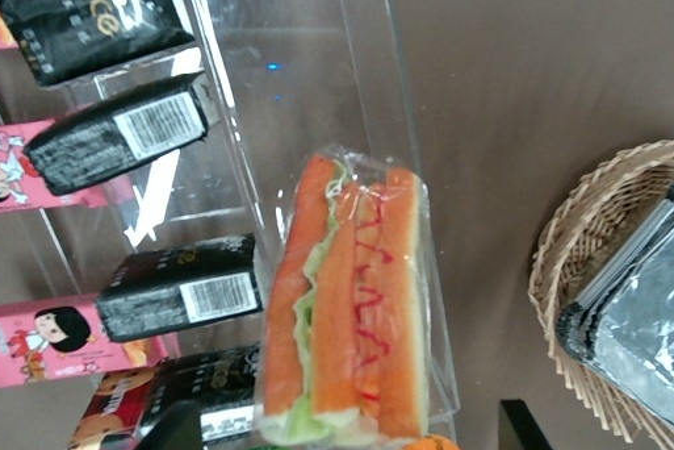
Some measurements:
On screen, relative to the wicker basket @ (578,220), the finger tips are lower.
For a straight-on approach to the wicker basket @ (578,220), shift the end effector 5.5in to the right and 1.4in up.
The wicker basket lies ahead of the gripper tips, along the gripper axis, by 7.8in.
